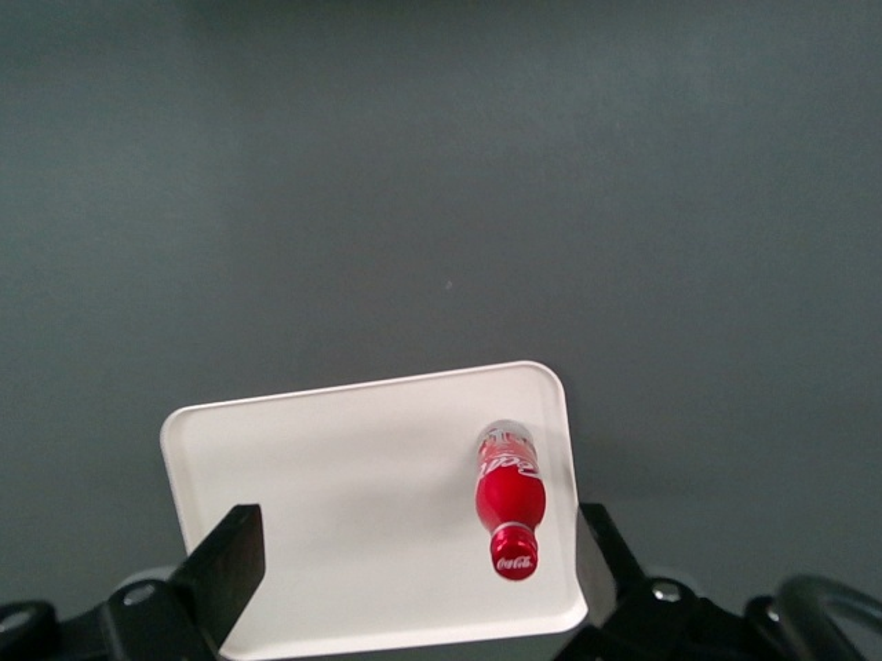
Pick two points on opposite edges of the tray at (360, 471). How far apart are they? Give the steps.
Real span ≈ 38.7 cm
Edge pixels: (184, 541), (575, 492)
Apparent span = √((575 - 184)² + (541 - 492)²) = 394 px
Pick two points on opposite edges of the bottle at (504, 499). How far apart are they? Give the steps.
Real span ≈ 4.9 cm
Edge pixels: (476, 499), (545, 499)
Apparent span = 545 - 476 = 69 px
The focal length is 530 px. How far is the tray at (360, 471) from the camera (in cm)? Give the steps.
Distance = focal length · real span / apparent span = 530 · 38.7 / 394 = 52.1 cm
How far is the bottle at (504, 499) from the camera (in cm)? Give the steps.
Distance = focal length · real span / apparent span = 530 · 4.9 / 69 = 37.6 cm
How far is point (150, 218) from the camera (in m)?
0.485
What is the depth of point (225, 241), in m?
0.484
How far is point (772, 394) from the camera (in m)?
0.475
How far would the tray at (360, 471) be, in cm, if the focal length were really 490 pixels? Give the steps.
Distance = focal length · real span / apparent span = 490 · 38.7 / 394 = 48.1 cm
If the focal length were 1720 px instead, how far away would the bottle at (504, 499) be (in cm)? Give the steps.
Distance = focal length · real span / apparent span = 1720 · 4.9 / 69 = 122.1 cm
